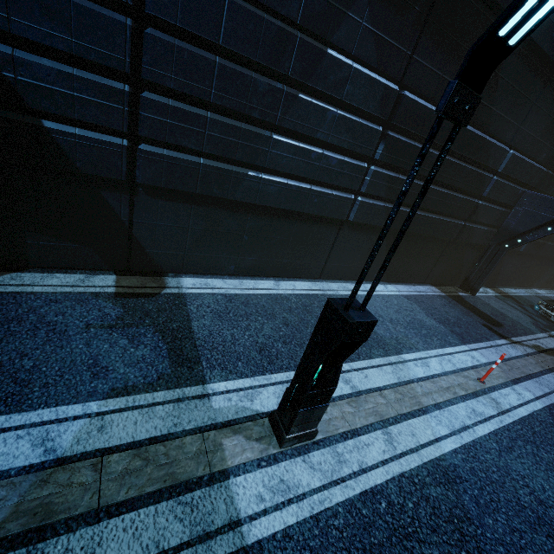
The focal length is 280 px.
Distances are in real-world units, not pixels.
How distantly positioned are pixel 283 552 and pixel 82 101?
732 cm

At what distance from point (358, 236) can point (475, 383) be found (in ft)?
17.4

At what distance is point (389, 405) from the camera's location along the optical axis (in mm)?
5605

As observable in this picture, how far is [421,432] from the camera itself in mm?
5273

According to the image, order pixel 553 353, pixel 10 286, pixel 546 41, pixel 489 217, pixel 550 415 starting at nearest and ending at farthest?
pixel 10 286, pixel 550 415, pixel 546 41, pixel 553 353, pixel 489 217

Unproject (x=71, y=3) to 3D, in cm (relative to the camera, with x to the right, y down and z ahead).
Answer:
(-313, -416, 421)

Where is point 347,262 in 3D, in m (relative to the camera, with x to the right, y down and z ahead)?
(2.55, -0.52, 10.02)

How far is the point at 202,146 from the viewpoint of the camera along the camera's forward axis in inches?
235

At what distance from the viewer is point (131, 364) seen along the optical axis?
186 inches

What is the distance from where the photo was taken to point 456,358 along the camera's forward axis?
795cm

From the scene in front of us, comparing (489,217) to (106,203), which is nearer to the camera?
(106,203)

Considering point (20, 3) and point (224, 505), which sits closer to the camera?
point (224, 505)

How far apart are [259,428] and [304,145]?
625 centimetres

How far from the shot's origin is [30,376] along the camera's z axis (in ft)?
13.4

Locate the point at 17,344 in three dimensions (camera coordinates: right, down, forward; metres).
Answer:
(-4.17, 1.09, 4.45)

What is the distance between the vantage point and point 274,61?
5.66 metres

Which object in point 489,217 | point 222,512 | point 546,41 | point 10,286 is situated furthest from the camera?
point 489,217

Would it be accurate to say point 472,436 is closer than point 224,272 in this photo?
Yes

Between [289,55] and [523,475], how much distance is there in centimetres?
926

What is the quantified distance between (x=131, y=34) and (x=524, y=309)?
1836 centimetres

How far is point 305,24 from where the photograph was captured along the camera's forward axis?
18.7 ft

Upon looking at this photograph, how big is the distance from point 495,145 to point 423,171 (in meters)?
3.14

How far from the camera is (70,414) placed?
3799 millimetres
